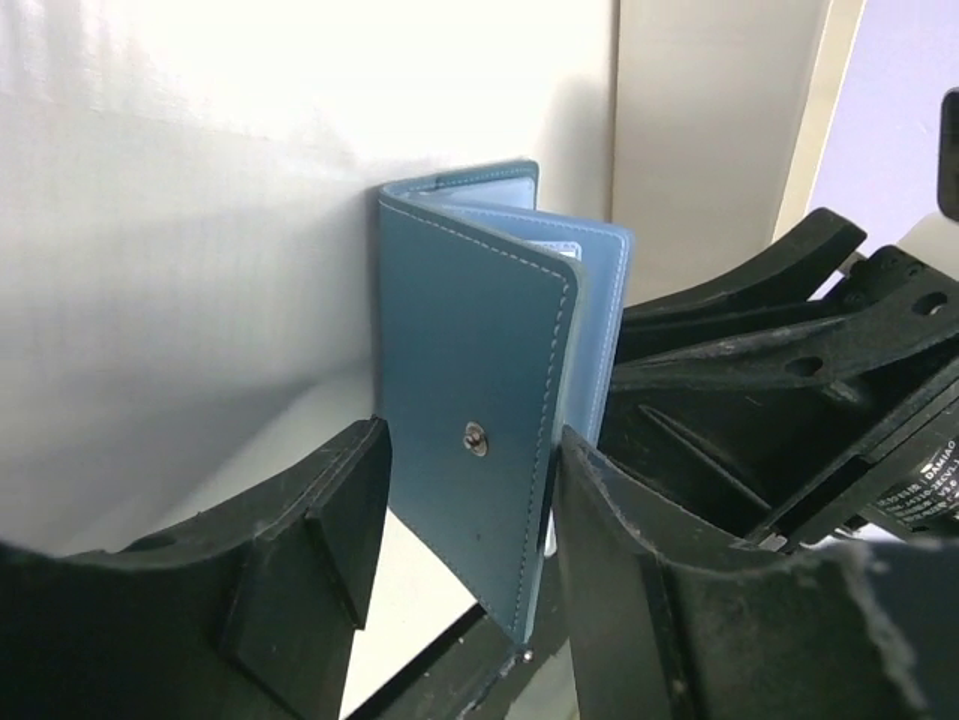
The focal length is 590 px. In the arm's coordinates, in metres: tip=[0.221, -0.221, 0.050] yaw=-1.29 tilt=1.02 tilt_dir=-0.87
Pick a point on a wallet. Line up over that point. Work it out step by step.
Wallet: at (501, 291)
Spot straight below the gripper: (465, 427)
Offset right in the image ≈ 0.003 m
Offset up in the image ≈ 0.039 m
Image right, in the arm's axes = (cos(yaw), sin(yaw)) = (cos(-1.29), sin(-1.29)) = (0.277, -0.961)
Image up, in the arm's axes = (-sin(yaw), cos(yaw)) = (0.961, 0.277)
Move = offset right · image right + offset up · image up = 0.003 · (0.277, -0.961) + 0.039 · (0.961, 0.277) = (0.038, 0.008) m
Goal = tip + move = (0.221, -0.221) + (0.038, 0.008) = (0.259, -0.213) m
Length of the move = √(0.038² + 0.008²) = 0.039 m
Lined up to begin with (within 0.02 m)? 0.039 ≥ 0.02, so no
